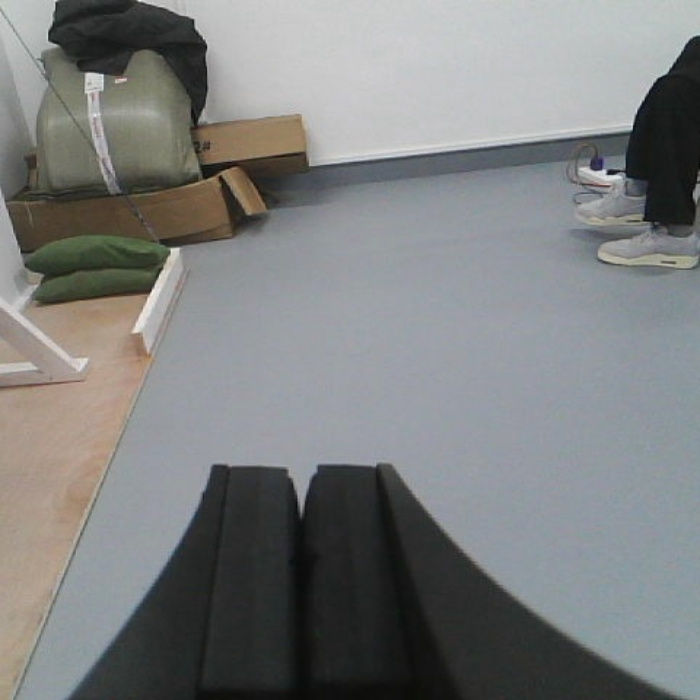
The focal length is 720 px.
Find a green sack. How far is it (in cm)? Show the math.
Position in the image: (73, 254)
Edge pixels: (26, 258), (167, 249)
Size in the image = sqrt((167 - 26)**2 + (258 - 249)**2) = 141 px
Physical size ~ 47.5 cm
Depth = focal length * physical size / size in the image = 720 * 47.5 / 141 = 242.6 cm
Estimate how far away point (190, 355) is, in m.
2.092
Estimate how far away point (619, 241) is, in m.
2.322
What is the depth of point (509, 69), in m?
3.129
